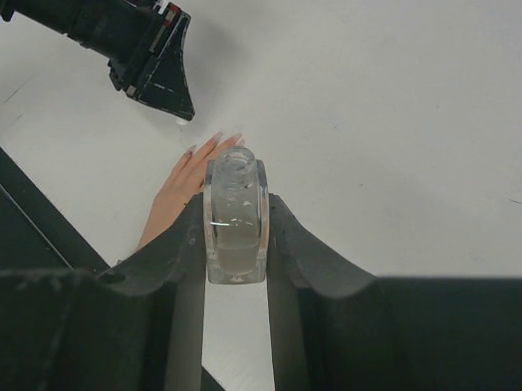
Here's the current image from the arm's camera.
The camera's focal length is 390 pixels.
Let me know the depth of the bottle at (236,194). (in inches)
Maybe 4.7 in.
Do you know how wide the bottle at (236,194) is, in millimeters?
About 20 mm, judging by the image.
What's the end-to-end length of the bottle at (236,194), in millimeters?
I make the bottle at (236,194) about 45 mm.
